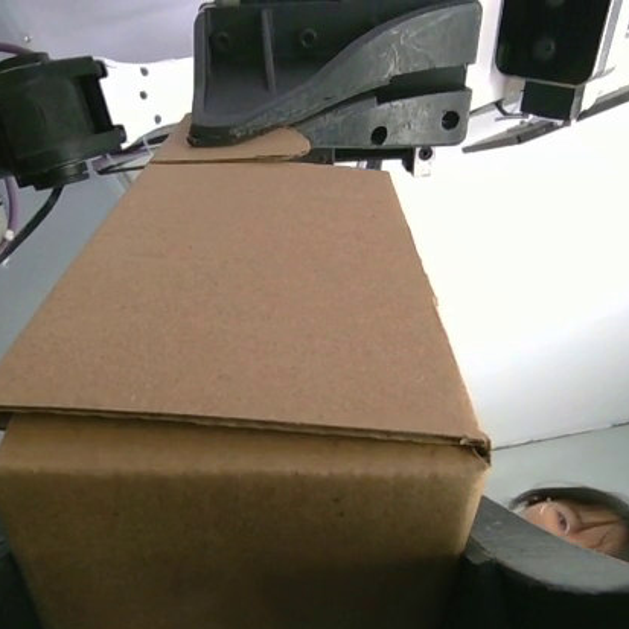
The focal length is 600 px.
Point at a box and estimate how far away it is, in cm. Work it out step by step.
Location: (244, 457)
Edge pixels: (5, 428), (478, 428)
Size in pixels = 478 - 5 = 473 px
Real size ~ 5.4 cm
Distance from the camera = focal length * real size / size in pixels = 600 * 5.4 / 473 = 6.8 cm
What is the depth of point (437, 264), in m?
1.324
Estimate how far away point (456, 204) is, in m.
1.169
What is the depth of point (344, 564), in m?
0.073
